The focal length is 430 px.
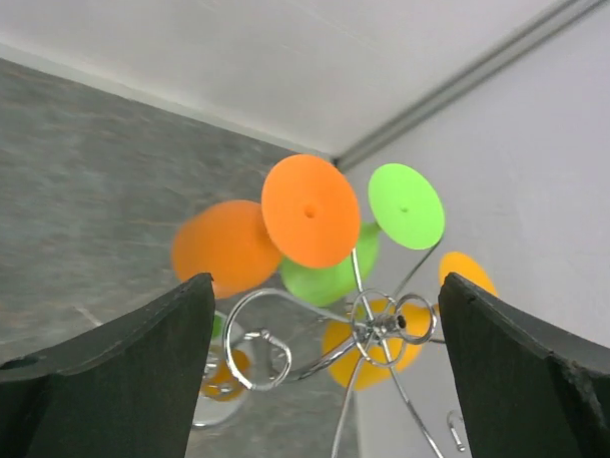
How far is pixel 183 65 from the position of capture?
23.81 inches

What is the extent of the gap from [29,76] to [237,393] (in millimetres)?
469

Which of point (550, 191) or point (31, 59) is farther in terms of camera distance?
point (31, 59)

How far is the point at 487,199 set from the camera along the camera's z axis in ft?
1.934

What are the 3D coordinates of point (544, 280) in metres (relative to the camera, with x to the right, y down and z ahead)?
(0.291, 0.062, 0.507)

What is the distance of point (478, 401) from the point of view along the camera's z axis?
4.24 inches

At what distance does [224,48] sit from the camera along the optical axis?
1.899 feet

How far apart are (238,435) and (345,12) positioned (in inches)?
21.46

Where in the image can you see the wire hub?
[385, 321]

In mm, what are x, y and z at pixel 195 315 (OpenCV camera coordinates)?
(-32, 25, 129)

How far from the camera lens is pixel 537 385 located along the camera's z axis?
0.251 feet

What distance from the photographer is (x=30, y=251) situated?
485mm

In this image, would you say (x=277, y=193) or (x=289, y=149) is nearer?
(x=277, y=193)

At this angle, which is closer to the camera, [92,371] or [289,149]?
[92,371]

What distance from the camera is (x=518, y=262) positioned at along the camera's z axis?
537 mm

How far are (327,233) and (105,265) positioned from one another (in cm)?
35.2

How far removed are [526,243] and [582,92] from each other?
195 mm

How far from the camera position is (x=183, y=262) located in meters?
0.372
